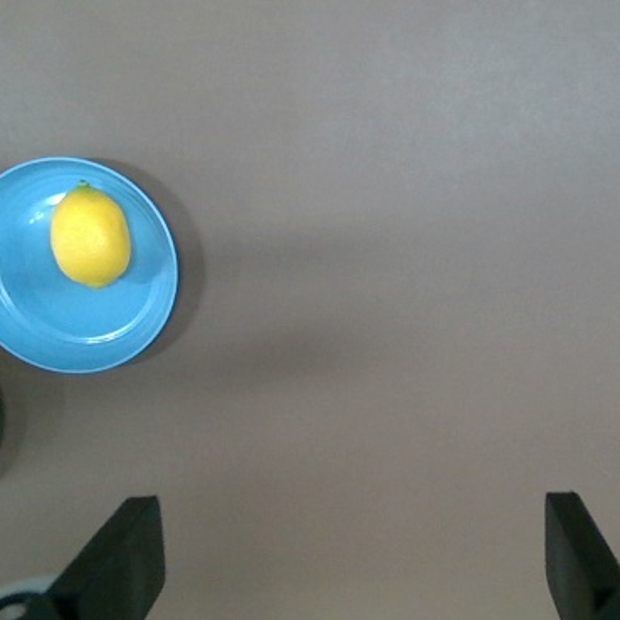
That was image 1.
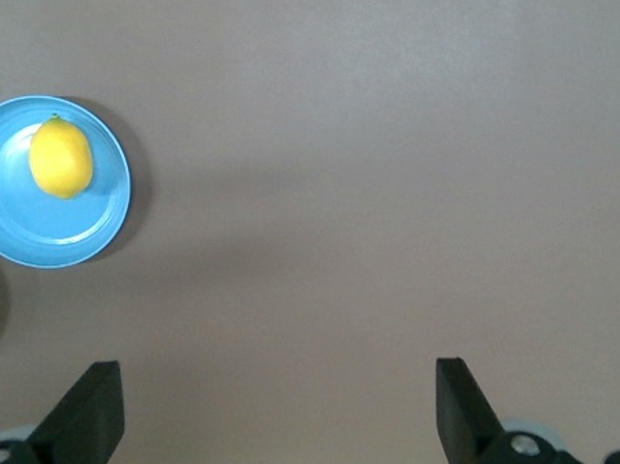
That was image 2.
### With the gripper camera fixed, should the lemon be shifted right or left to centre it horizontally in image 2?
right

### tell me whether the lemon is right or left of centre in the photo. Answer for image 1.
left

